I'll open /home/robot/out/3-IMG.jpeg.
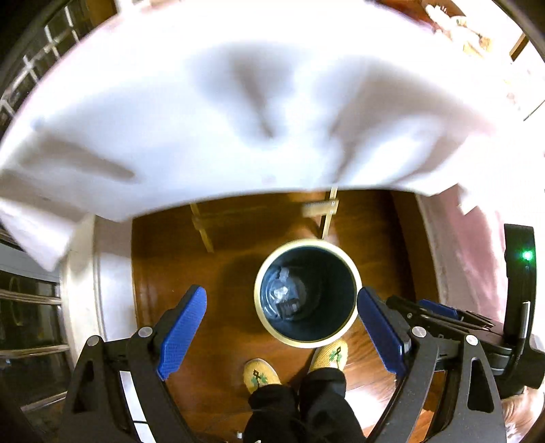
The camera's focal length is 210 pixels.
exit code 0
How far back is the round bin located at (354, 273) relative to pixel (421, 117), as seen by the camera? Around 0.361 metres deeper.
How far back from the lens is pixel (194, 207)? Close to 0.522 metres.
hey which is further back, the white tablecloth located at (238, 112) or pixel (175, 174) Pixel (175, 174) is further away.
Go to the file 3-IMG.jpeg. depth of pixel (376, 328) Estimated at 0.083 metres.
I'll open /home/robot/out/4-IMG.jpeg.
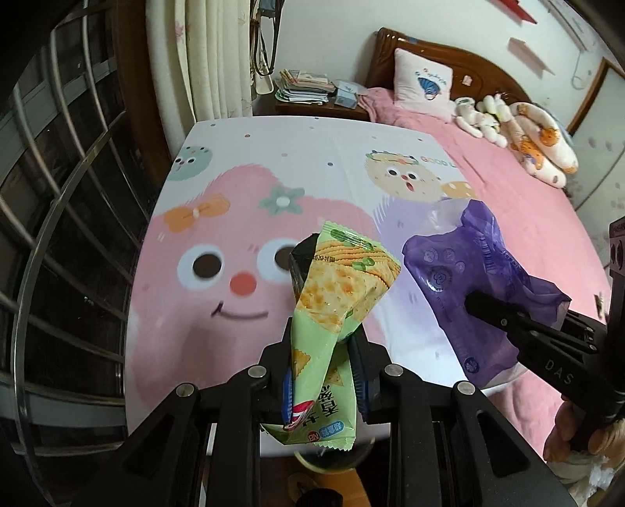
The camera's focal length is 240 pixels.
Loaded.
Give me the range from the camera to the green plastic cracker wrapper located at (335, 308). I'd estimate 0.099 metres.
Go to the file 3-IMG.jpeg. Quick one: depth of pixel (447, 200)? That's 0.387 metres.
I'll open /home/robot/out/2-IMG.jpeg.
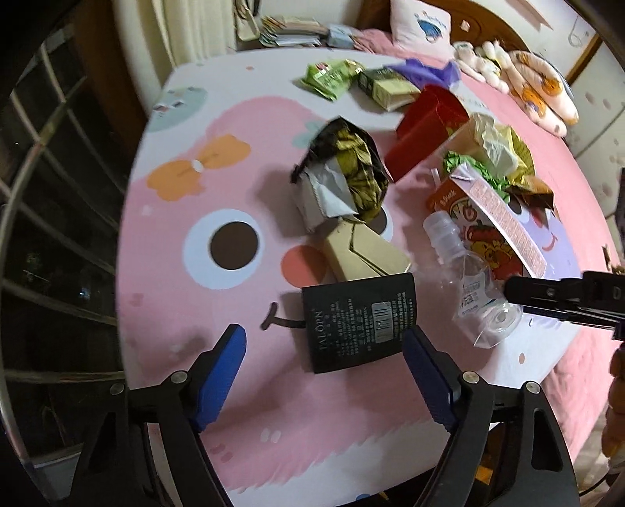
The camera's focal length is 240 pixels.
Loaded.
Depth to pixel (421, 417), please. Around 0.156 metres.
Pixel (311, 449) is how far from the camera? About 0.139 metres from the camera.
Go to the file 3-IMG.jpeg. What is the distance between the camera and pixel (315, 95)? Maybe 0.082 metres.
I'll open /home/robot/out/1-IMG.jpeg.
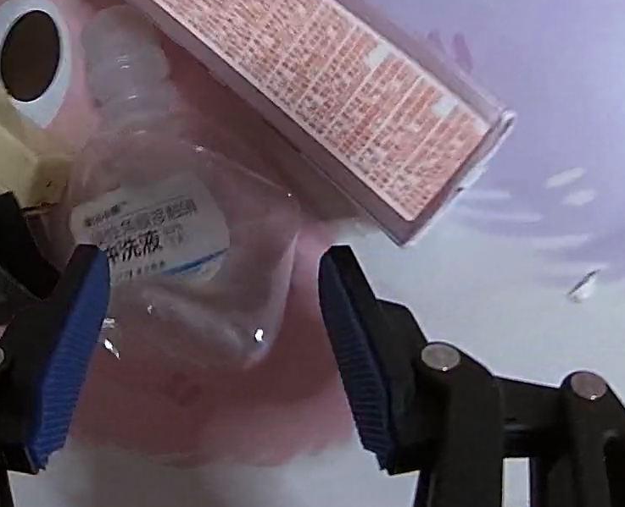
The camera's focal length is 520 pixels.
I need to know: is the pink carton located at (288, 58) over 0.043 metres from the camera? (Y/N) Y
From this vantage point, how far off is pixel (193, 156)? I'd say 0.159 metres.
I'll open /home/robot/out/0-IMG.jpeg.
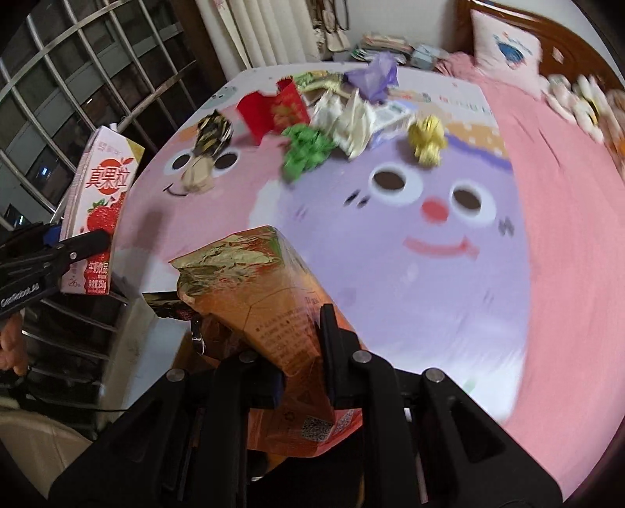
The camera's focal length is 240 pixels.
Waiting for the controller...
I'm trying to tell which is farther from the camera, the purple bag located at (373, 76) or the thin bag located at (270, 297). That's the purple bag.
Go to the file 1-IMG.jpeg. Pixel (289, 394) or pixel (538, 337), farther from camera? Pixel (289, 394) is the more distant one.
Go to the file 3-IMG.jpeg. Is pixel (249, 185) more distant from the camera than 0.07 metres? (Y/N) Y
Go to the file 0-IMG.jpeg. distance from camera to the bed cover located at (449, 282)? It's about 0.202 metres away.
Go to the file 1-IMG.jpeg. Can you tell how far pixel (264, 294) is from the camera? Roughly 0.162 metres from the viewpoint.
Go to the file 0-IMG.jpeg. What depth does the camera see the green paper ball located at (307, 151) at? Around 0.274 metres.
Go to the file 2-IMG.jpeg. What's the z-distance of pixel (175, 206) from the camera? I'd estimate 0.190 metres.
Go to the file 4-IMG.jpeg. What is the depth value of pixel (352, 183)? Pixel (352, 183) sits about 0.423 metres away.
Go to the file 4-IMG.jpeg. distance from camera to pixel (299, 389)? Roughly 0.080 metres.
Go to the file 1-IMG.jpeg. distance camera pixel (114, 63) Looks like 0.172 metres.
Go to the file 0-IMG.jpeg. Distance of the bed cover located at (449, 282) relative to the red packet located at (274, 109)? roughly 0.314 metres
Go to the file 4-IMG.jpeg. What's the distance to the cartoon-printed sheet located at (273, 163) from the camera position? About 0.424 metres.
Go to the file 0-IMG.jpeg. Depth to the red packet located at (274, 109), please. Roughly 0.306 metres.
